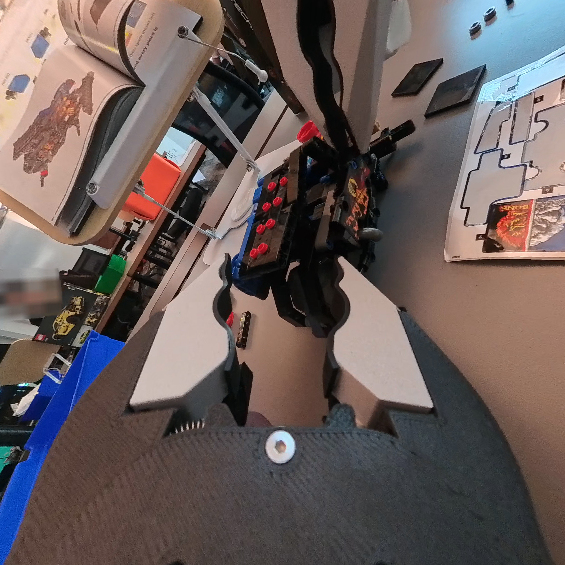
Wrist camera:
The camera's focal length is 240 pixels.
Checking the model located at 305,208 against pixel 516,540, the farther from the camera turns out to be the model located at 305,208.
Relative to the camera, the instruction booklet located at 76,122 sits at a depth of 9.4 inches.
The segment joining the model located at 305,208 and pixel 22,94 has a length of 16.0 inches.
